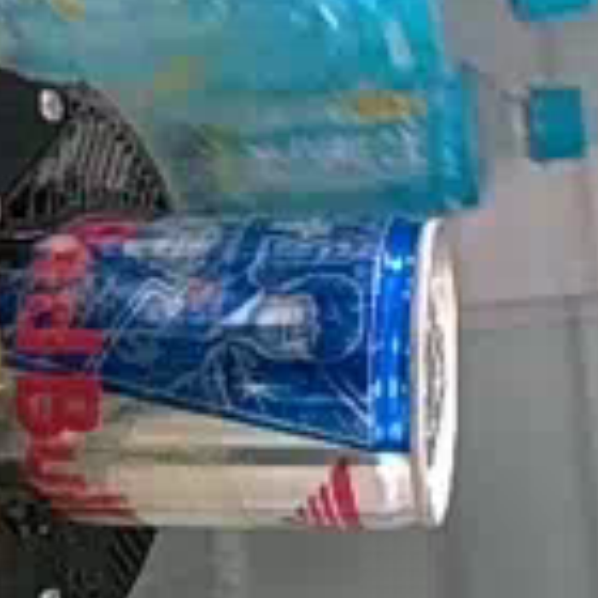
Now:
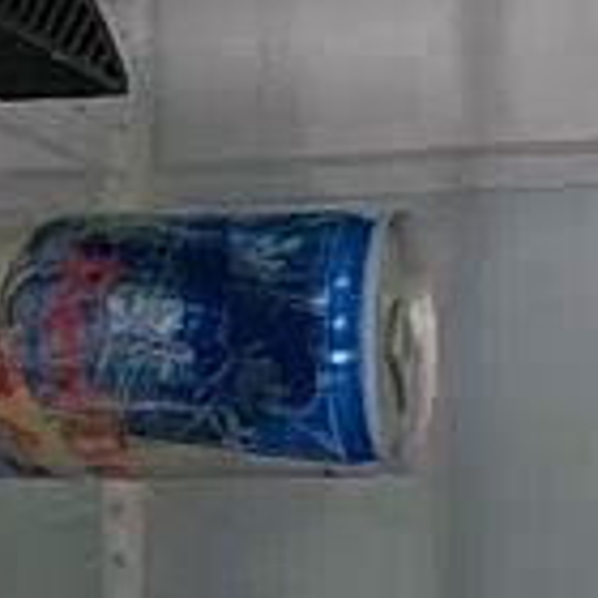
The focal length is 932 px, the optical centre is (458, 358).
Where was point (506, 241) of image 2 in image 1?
[465, 365]
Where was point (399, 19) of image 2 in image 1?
hidden
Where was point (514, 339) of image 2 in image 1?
[475, 426]
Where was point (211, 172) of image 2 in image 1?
hidden
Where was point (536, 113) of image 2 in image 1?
[478, 285]
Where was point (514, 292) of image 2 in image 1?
[473, 397]
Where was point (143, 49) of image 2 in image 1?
hidden
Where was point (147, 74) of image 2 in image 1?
hidden
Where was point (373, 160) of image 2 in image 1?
hidden
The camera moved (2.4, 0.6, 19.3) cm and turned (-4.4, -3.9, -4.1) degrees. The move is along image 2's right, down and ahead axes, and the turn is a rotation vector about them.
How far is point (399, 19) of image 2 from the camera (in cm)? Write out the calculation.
Match in image 1: hidden, so can't triangulate
Depth ≈ 33.1 cm
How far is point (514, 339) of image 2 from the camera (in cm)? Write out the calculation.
Match in image 1: (475, 426)
Lens distortion: small
Without the rotation = (475, 426) rotated by (4.4, 3.9, 4.1) degrees = (536, 358)
Shift in x = 536 - 514 = 22 px
Pixels from centre = 536 - 458 = 78 px
Depth = (focal length * move right - pixels from centre * move ahead) / shift = (932 * 2.4 - 78 * 19.3) / 22 = (2236.8 - 1505.4) / 22 = 731.4 / 22 = 33.2 cm
